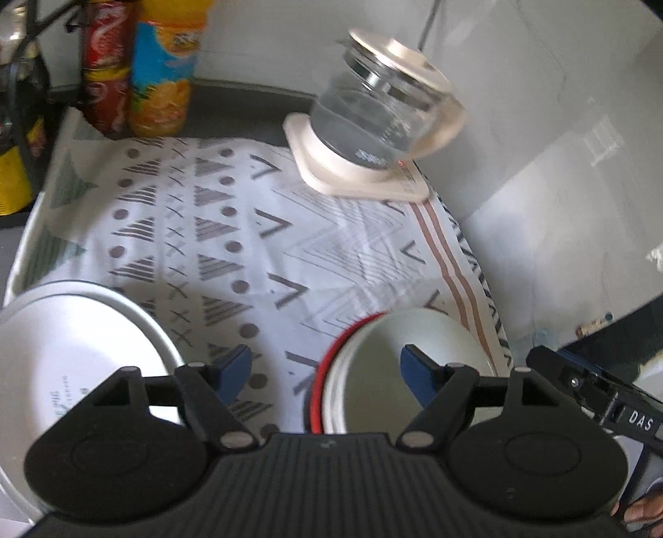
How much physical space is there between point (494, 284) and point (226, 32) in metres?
1.112

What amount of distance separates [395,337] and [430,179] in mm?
696

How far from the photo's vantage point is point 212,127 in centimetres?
37.6

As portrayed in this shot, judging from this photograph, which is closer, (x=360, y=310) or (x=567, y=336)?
(x=360, y=310)

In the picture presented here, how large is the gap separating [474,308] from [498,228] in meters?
0.724

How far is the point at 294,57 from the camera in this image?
380mm

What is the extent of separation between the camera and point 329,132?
365mm

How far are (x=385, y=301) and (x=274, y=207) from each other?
174mm

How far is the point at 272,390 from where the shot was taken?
26.6cm

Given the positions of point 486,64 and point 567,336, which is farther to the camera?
point 567,336

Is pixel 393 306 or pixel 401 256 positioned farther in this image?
pixel 401 256

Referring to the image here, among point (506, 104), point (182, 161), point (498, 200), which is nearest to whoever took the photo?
point (182, 161)

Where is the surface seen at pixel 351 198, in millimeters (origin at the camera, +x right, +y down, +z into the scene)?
(34, -108, 426)

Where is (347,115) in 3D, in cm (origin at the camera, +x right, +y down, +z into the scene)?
(2.4, -19.2, 33.6)

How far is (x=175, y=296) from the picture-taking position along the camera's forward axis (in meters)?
0.265

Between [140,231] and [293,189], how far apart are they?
19.7cm

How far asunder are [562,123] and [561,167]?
0.151 metres

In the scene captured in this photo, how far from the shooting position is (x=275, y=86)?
42.1 cm

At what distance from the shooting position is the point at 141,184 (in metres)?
0.299

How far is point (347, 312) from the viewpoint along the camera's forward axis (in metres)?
0.337

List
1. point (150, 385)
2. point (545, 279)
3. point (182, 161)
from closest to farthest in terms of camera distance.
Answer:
1. point (150, 385)
2. point (182, 161)
3. point (545, 279)

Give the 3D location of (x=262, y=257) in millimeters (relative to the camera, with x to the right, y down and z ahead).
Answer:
(-70, -19, 325)

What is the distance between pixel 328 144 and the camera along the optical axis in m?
0.376
